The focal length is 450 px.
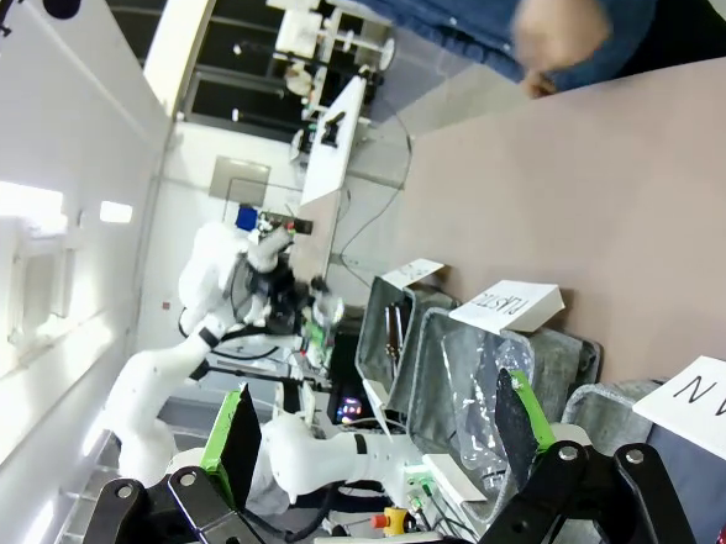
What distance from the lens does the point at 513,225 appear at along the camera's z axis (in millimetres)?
653

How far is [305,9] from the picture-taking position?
345.6 cm

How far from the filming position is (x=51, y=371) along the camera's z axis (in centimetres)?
258.7

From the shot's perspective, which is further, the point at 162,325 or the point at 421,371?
the point at 162,325

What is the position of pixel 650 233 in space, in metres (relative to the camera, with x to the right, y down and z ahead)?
(0.297, -0.042, 0.398)

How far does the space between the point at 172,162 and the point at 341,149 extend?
11.550 ft

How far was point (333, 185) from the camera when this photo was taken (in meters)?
1.775

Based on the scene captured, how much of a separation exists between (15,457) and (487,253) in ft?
9.847

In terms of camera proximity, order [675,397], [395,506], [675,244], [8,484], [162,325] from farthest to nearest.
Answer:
[162,325], [8,484], [395,506], [675,244], [675,397]

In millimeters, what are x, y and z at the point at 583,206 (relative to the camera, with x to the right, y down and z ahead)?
(272, -83, 505)

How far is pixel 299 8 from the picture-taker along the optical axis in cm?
345.0

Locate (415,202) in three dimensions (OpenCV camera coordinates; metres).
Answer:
(0.126, -0.167, 1.065)

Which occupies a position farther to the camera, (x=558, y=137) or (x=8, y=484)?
(x=8, y=484)

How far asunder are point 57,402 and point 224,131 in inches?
126.79

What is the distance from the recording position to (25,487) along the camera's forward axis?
2129 millimetres

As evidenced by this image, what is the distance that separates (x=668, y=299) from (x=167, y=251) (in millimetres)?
4964

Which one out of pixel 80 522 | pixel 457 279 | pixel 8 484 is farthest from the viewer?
pixel 80 522

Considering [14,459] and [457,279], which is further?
[14,459]

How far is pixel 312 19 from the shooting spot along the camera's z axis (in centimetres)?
348.5

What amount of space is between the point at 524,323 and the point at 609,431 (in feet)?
0.515

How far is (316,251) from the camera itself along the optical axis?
1918 mm

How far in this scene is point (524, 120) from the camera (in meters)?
0.658

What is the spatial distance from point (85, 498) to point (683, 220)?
430.4cm
